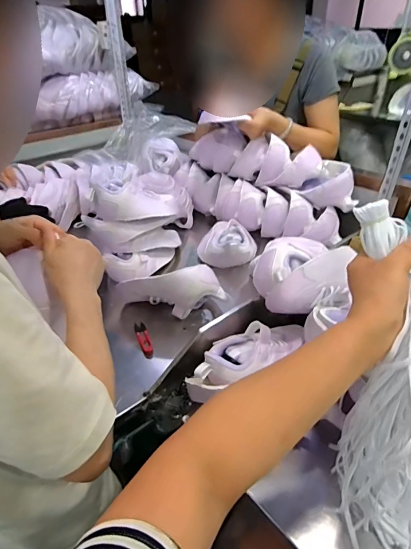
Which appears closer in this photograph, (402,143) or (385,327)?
(385,327)

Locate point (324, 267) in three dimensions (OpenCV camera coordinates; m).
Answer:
(0.192, -0.010, 0.589)

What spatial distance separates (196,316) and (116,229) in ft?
0.89

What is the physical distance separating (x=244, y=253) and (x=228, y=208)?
226 mm

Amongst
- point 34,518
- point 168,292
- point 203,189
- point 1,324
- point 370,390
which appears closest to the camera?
point 1,324

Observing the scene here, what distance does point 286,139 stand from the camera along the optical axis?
3.449ft

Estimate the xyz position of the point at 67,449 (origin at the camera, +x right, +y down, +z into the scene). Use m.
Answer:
(-0.127, 0.161, 0.318)

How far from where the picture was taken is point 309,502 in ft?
1.56

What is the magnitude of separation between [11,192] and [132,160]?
0.44 metres

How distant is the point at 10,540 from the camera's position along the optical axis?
0.44 metres

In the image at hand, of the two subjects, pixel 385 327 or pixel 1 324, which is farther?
pixel 385 327

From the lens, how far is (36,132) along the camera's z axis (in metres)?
1.54

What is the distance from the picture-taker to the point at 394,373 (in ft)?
1.17

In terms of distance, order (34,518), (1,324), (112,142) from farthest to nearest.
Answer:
1. (112,142)
2. (34,518)
3. (1,324)

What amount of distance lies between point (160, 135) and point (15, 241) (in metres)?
0.99

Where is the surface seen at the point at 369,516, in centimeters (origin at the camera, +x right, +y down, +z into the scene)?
(20.1, 29.6, 42.6)

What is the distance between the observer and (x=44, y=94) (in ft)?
5.07

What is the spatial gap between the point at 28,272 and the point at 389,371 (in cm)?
47.6

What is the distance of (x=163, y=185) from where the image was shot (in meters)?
1.05

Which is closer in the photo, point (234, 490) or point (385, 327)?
point (234, 490)

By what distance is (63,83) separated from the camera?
152.7cm

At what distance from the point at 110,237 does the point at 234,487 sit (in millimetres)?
642

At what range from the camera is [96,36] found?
1.59 metres
